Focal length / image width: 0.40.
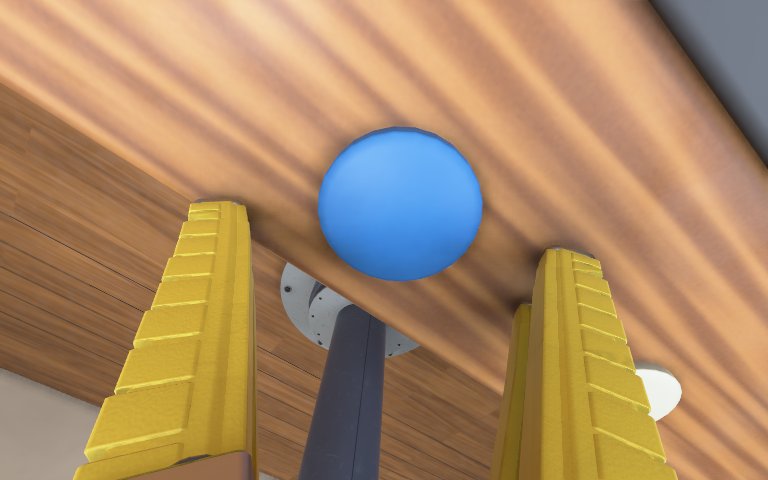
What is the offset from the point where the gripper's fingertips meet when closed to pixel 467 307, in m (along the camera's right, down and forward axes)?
(0.037, 0.022, 0.012)

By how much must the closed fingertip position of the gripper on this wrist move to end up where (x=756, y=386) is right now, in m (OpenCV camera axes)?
(0.200, 0.069, 0.030)

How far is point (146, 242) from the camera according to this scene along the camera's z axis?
1.018 m

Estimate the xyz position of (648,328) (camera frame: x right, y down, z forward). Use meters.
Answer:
(0.130, 0.043, 0.160)

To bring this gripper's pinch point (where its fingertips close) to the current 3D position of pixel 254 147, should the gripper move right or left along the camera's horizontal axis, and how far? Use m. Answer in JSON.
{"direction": "left", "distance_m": 0.052}

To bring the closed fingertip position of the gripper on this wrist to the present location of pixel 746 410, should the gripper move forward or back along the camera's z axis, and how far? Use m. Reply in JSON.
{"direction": "forward", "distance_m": 0.041}

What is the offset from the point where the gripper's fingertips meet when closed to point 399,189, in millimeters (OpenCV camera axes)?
(2, -29, -29)

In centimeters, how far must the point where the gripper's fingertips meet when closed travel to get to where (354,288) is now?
2.3

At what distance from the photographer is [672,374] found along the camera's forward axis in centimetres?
17.5

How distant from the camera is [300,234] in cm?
14.2

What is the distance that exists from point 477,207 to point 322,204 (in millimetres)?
58

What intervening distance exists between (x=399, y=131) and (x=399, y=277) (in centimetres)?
5.9

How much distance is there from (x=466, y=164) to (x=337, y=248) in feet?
0.194

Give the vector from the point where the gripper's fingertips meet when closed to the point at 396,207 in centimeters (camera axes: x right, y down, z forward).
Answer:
(0.1, -2.3, -2.5)

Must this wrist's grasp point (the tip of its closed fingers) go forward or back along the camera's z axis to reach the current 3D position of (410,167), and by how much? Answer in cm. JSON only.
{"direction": "back", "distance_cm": 3.3}

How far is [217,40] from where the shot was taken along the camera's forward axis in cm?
10.6

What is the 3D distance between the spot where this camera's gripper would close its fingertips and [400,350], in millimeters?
1069

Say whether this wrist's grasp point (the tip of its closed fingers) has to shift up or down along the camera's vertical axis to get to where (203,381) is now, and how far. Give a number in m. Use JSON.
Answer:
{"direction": "down", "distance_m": 0.017}

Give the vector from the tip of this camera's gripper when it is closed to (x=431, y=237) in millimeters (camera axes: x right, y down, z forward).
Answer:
(15, -12, -20)

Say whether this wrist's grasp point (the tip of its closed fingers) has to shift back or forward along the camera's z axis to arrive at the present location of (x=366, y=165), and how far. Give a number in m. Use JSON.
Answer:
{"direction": "back", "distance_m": 0.033}
